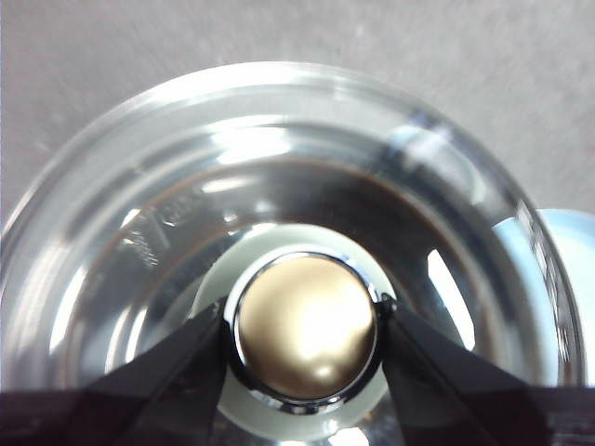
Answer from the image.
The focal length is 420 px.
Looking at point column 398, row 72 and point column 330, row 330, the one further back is point column 398, row 72.
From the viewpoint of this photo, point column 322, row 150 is 19 cm away.
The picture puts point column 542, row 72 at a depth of 46 cm.
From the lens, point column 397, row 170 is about 18 cm away.
